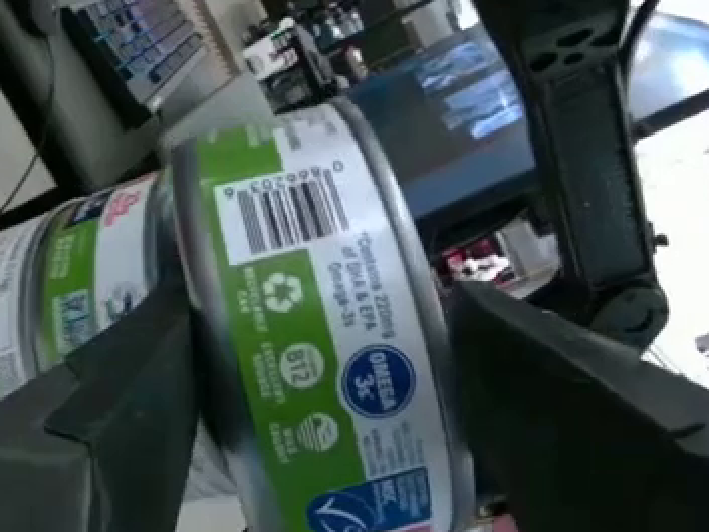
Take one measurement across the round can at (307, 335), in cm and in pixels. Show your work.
True span ≈ 3.6 cm
Endpoints: (201, 356), (440, 311)
Apparent span = √((440 - 201)² + (356 - 311)²) = 243 px
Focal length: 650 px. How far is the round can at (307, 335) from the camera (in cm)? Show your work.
Depth = focal length · true span / apparent span = 650 · 3.6 / 243 = 9.6 cm
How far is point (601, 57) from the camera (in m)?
0.281
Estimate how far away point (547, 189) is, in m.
0.319
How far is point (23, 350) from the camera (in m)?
0.136
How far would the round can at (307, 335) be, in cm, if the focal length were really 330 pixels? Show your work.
Depth = focal length · true span / apparent span = 330 · 3.6 / 243 = 4.9 cm
